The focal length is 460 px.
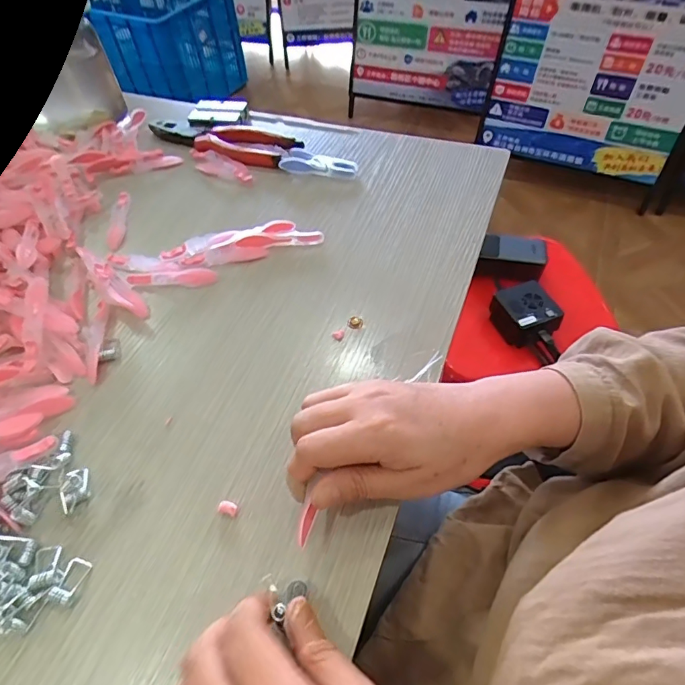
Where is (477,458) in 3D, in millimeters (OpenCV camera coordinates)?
(75, 64, 254)

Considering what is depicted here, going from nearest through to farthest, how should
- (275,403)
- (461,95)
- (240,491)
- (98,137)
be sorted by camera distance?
(240,491) < (275,403) < (98,137) < (461,95)

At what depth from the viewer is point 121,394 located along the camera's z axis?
336 millimetres

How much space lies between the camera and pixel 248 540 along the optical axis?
0.891ft

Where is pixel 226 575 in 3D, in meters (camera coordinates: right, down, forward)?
(-0.066, 0.133, 0.261)

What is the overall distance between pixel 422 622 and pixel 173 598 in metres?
0.171

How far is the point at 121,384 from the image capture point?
0.343 meters

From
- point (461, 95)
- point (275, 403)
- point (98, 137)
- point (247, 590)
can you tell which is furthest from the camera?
point (461, 95)

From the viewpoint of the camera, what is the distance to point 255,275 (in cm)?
40.5

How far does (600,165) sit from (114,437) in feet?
6.644

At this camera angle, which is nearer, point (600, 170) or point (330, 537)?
point (330, 537)

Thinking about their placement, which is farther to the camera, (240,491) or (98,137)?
(98,137)

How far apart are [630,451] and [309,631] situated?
22.9 centimetres

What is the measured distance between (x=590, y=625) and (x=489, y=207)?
13.43 inches

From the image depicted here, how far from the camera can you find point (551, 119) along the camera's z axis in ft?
6.417

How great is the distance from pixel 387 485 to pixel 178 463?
5.62 inches

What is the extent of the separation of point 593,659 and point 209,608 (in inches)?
7.38

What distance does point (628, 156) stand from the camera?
1744 millimetres

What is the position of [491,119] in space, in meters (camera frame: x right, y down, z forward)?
(0.647, -0.968, 1.990)

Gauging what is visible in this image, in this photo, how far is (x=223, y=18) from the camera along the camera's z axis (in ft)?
6.963

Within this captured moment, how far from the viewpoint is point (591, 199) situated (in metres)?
1.782

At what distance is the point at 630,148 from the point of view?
5.672 feet

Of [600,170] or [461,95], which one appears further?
[461,95]
